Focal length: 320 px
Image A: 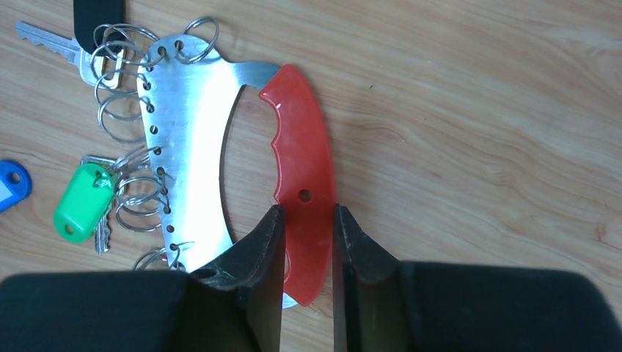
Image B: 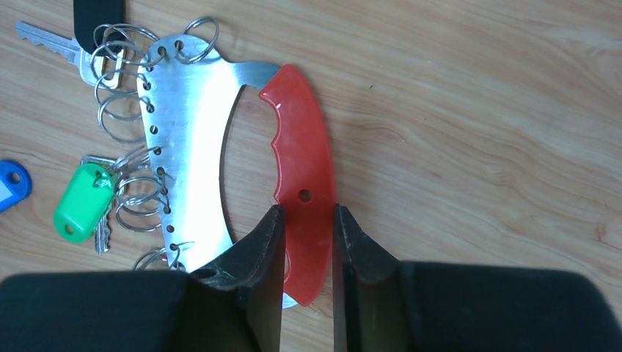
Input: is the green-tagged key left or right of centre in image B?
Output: Left.
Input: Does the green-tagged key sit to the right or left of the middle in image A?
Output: Left.
